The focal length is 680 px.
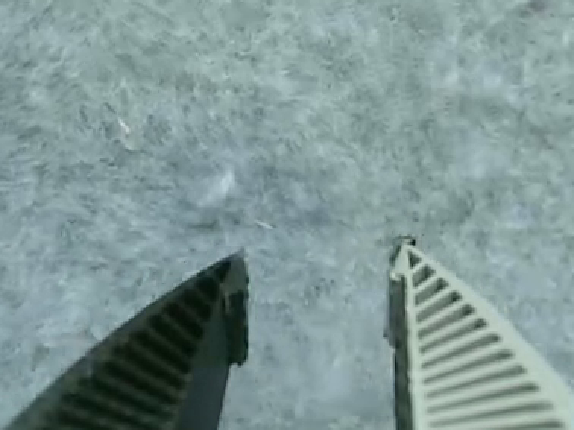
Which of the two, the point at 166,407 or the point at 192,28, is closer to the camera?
the point at 166,407

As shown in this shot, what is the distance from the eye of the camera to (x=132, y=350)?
0.103 m

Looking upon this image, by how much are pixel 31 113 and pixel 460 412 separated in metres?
0.118

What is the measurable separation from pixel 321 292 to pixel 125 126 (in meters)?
0.058

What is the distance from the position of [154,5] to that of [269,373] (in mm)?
86

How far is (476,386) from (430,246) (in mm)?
54

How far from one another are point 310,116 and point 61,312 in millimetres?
71

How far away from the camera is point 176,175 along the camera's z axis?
0.153 m

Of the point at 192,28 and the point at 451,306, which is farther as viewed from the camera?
the point at 192,28

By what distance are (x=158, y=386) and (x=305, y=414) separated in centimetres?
5.7

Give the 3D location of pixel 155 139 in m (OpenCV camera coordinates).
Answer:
(-0.030, -0.017, 0.154)

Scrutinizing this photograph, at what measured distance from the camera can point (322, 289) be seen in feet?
0.483

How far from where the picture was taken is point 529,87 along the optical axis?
143 mm

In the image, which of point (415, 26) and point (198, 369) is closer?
point (198, 369)

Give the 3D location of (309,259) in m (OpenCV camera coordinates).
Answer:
(0.005, 0.009, 0.148)

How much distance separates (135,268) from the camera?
0.152m

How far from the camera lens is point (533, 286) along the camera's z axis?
14.1 centimetres

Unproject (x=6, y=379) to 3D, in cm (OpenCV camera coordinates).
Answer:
(-6.3, 3.7, 15.7)

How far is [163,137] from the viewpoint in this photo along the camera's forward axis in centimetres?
15.4

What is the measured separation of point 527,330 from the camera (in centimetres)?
14.1

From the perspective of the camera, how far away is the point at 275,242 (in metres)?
0.149
